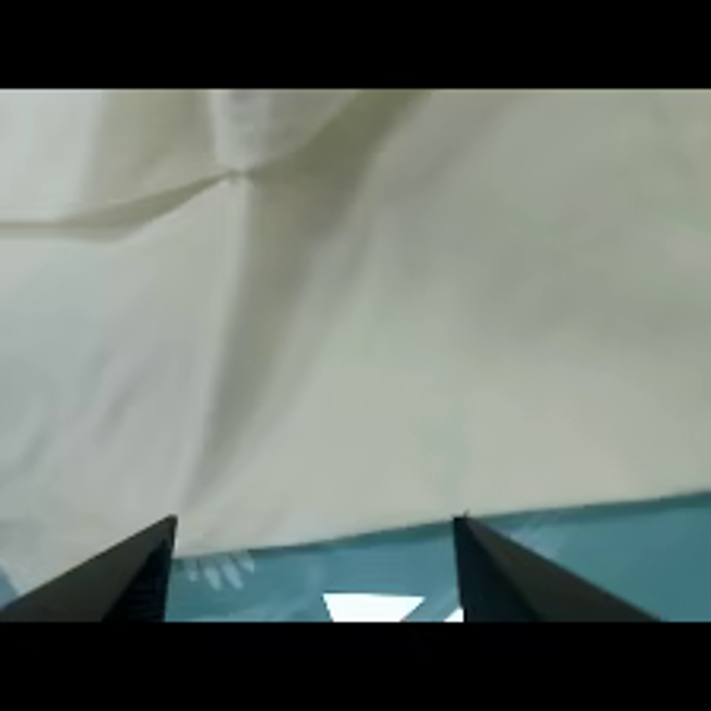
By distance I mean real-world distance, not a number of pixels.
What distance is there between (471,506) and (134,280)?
19.4 cm

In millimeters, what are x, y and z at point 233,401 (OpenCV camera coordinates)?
(-35, 3, 335)

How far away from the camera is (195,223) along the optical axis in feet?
1.01

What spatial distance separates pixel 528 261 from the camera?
0.709 ft

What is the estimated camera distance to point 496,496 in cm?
25.4

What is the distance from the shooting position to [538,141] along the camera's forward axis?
202mm

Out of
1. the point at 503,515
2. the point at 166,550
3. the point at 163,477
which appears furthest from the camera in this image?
the point at 163,477

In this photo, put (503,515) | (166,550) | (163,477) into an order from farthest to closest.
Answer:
(163,477) > (503,515) > (166,550)

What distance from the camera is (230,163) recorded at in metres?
0.28

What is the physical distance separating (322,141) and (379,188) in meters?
0.03

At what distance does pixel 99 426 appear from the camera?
42.1 centimetres

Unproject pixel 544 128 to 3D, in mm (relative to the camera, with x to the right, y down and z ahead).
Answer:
(65, -73, 200)

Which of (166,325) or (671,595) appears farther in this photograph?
(166,325)

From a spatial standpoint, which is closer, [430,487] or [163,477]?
[430,487]

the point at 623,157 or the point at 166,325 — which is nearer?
the point at 623,157

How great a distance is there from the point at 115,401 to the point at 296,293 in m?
0.16

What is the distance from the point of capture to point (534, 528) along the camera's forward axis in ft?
0.81

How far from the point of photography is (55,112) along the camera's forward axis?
347 millimetres

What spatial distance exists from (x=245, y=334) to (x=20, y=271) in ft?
0.58

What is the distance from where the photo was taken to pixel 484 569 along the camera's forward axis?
0.565 ft

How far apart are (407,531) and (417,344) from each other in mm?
81

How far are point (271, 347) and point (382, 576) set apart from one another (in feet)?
0.35

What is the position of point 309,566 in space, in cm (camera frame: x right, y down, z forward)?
(0.0, 8.1, 34.2)
